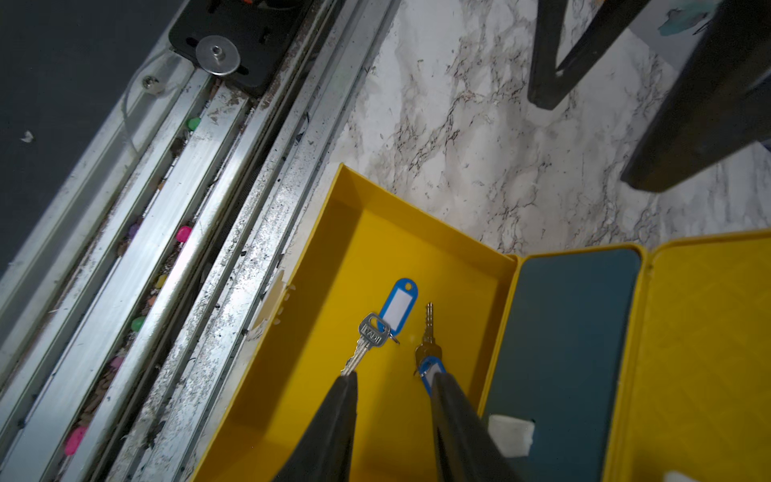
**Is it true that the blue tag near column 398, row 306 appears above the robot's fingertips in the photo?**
yes

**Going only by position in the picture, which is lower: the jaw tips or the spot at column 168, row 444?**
the spot at column 168, row 444

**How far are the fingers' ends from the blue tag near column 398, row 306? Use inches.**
5.4 inches

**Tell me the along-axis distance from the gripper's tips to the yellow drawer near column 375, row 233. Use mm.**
151 millimetres

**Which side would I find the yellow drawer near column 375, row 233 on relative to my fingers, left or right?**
left

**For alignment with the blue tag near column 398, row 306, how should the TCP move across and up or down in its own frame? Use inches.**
0.3 inches to the right and 2.5 inches down

